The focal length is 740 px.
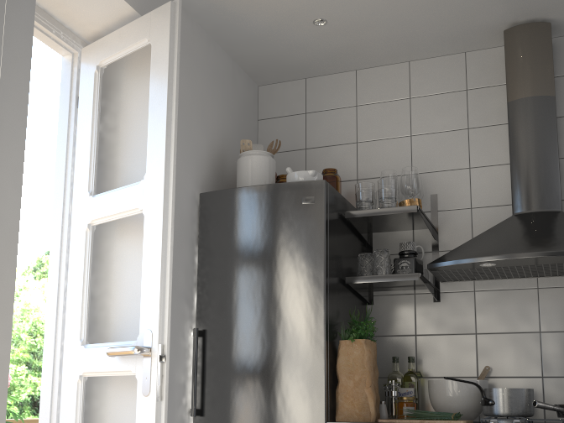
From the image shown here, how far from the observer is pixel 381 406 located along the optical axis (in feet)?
10.2

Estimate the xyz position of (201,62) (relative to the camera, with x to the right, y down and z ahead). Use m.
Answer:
(-0.36, -0.67, 3.40)

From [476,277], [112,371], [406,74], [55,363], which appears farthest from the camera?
[406,74]

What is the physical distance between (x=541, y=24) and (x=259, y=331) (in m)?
1.81

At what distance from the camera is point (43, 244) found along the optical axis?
1194 centimetres

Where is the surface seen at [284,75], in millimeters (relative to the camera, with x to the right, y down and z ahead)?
(9, -698, 3903)

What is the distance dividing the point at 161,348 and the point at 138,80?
1160 mm

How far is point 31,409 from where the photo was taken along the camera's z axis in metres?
11.3

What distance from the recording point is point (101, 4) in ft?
9.35

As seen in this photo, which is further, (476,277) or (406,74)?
(406,74)

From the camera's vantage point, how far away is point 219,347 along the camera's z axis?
3.00 meters

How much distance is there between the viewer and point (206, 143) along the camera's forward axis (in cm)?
336

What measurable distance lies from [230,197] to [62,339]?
2.96 feet

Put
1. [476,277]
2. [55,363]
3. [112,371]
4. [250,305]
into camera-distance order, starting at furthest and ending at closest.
1. [476,277]
2. [250,305]
3. [55,363]
4. [112,371]

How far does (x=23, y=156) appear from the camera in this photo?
1.42 metres

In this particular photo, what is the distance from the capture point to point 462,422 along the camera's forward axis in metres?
2.67

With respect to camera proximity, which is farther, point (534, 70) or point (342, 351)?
point (534, 70)

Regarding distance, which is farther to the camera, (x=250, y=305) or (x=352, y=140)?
(x=352, y=140)

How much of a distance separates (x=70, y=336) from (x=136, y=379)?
30 cm

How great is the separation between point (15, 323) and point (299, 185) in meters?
9.59

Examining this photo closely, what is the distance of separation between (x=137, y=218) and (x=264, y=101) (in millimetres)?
1365

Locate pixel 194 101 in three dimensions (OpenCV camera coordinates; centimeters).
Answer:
(-38, -48, 329)

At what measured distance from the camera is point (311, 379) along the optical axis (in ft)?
9.32
